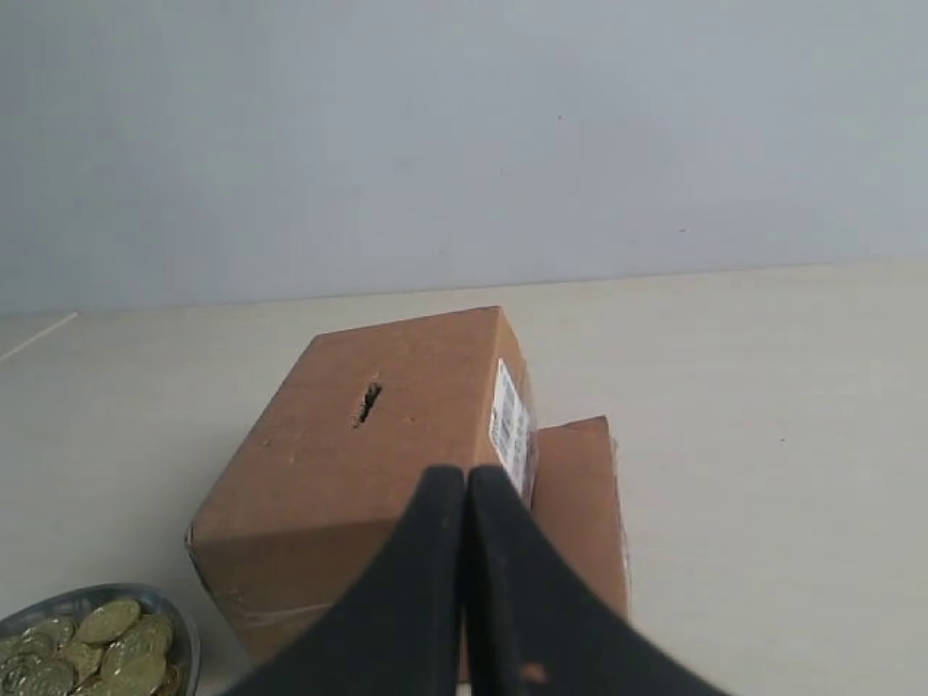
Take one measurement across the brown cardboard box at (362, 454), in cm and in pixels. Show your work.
Physical size: about 21.6 cm
Edges: (191, 558), (521, 358)
Size in the image = sqrt((521 - 191)^2 + (558 - 358)^2) = 386 px
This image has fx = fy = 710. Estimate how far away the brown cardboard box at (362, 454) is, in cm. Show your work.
Depth = focal length * physical size / size in the image = 710 * 21.6 / 386 = 39.7 cm
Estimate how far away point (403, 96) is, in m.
0.68
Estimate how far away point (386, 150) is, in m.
0.71
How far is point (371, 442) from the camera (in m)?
0.35
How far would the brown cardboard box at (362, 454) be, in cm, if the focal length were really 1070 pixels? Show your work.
Depth = focal length * physical size / size in the image = 1070 * 21.6 / 386 = 59.9 cm
